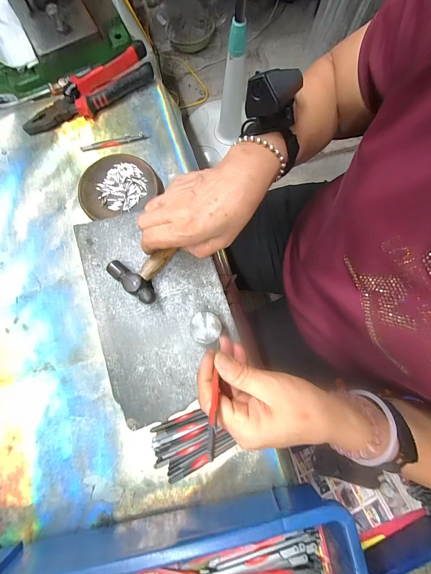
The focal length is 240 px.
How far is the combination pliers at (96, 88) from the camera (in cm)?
37.6
